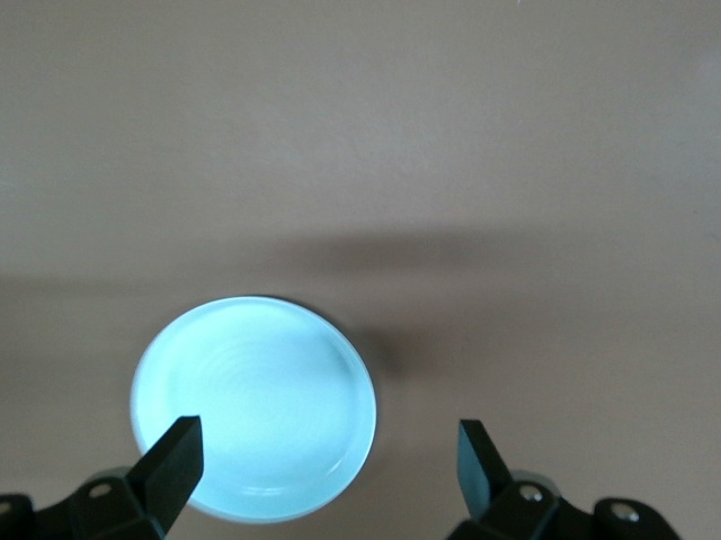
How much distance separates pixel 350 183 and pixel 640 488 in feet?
1.107

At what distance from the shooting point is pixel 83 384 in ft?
1.126

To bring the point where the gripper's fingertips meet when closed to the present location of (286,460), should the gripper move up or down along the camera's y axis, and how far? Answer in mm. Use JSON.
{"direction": "down", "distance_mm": 93}

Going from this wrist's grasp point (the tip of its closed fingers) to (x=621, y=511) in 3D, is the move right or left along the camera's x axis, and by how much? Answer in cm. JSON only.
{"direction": "right", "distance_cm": 6.8}

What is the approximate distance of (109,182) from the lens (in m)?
0.318

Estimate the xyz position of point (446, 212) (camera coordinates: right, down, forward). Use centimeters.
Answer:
(6.1, -4.4, 31.8)

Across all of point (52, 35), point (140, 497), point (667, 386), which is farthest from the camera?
point (667, 386)

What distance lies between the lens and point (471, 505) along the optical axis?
129mm

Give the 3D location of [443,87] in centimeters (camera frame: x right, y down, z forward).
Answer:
(5.6, -12.9, 30.4)

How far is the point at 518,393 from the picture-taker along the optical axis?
339 mm

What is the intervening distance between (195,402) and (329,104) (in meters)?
0.249

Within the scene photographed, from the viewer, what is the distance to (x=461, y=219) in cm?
31.8

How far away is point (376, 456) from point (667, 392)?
23.4 centimetres

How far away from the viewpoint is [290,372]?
13.29 inches

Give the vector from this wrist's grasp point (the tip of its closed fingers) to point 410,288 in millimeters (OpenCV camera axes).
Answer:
(46, -47, 163)

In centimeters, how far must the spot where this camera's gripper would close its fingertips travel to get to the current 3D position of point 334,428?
19.1

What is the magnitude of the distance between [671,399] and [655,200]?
15.7 cm

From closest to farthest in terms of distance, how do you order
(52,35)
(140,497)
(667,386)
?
(140,497)
(52,35)
(667,386)

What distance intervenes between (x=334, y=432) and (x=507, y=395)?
5.49 inches

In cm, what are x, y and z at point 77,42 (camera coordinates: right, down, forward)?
(-20.0, -16.1, 30.2)

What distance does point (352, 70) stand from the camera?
0.994 feet

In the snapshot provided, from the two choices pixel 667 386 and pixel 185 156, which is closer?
pixel 185 156

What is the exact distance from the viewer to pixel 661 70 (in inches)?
11.81

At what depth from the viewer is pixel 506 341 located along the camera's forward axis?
33.3 cm

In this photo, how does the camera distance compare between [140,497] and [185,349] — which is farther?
[185,349]

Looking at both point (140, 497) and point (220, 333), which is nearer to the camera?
point (140, 497)

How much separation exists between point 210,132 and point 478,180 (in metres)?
0.196
